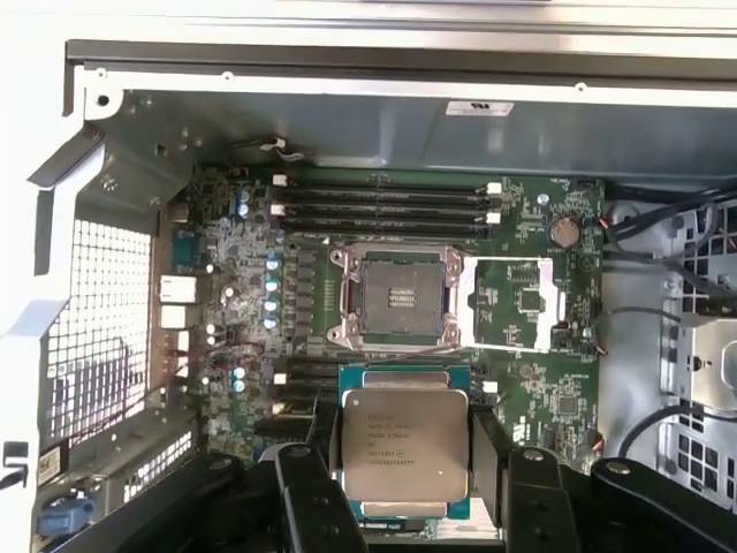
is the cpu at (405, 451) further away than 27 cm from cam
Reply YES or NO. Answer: NO
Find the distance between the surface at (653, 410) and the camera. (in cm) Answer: 34.0 cm
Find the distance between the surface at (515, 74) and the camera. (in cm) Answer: 17.7 cm
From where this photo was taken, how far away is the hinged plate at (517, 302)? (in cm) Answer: 32.4 cm
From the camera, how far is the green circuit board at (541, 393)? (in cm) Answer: 32.5 cm
